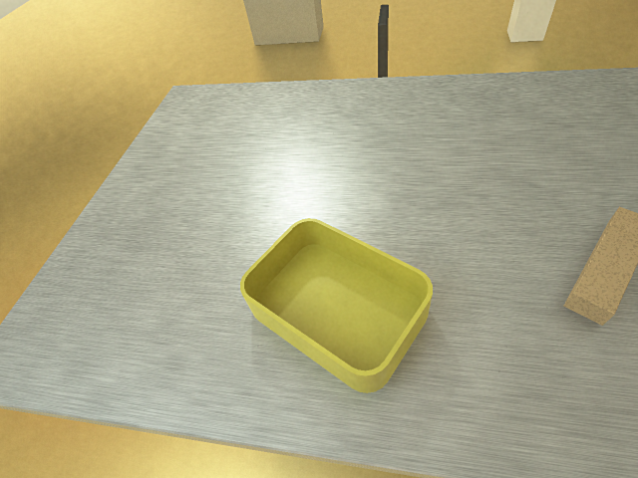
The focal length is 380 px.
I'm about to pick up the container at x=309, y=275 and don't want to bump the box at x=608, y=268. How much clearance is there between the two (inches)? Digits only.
6.3
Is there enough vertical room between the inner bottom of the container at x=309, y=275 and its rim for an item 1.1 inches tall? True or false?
true
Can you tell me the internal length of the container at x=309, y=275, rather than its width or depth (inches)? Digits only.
7.8
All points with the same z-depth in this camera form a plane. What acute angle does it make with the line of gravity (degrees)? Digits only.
51
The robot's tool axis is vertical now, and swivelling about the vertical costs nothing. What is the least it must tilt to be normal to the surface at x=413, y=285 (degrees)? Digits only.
90
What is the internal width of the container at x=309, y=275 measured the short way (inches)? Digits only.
5.4
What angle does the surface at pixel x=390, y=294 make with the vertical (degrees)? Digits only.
90
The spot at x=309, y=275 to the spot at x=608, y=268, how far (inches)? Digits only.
14.5
